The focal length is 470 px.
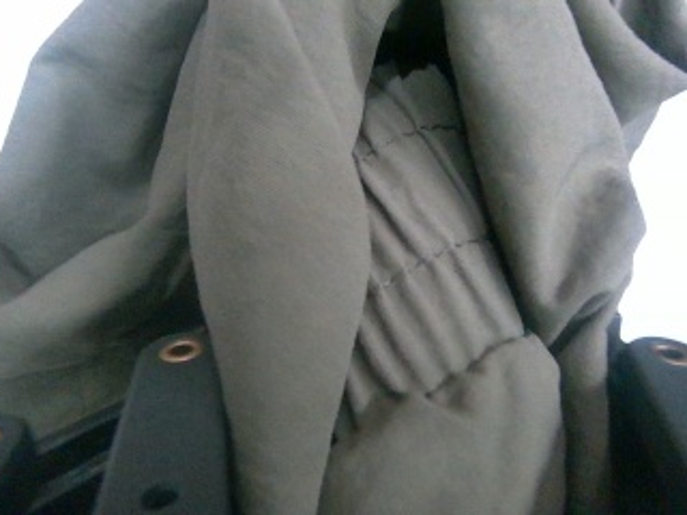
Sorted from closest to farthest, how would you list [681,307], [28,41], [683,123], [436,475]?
1. [436,475]
2. [28,41]
3. [681,307]
4. [683,123]

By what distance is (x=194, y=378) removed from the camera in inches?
2.68

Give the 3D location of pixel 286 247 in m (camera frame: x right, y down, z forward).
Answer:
(-0.008, -0.001, 0.063)

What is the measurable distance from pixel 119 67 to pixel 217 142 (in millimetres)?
40

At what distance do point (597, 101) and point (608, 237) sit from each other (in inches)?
0.97

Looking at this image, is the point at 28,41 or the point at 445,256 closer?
the point at 445,256

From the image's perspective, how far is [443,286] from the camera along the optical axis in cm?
7.2

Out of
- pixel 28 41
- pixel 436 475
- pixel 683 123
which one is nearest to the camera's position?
pixel 436 475

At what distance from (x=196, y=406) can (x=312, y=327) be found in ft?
0.062

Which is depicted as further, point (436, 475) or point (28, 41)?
point (28, 41)

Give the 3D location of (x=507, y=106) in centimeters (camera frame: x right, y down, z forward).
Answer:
(2.6, -2.4, 7.3)

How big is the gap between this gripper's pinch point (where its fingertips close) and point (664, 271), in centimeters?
15.9

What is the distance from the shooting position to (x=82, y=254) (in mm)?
94

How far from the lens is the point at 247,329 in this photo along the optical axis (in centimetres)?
6.3

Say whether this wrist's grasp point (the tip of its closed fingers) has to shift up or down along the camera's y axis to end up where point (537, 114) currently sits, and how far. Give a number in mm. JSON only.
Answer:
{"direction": "up", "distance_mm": 31}

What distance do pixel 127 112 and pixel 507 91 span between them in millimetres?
71

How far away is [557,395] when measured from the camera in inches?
2.68

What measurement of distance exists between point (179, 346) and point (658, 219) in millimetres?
223

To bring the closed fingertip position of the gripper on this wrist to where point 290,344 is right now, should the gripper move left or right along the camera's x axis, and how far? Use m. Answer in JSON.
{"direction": "left", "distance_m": 0.019}

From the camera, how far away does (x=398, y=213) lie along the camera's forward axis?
2.93 inches

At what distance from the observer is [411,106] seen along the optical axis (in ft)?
0.264

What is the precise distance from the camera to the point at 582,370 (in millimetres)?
71

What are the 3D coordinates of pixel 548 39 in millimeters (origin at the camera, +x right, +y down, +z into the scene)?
(34, -36, 76)

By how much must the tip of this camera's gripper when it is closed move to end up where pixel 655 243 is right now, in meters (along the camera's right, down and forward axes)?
(0.130, -0.014, 0.094)

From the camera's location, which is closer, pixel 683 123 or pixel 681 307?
pixel 681 307

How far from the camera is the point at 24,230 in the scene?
0.095m
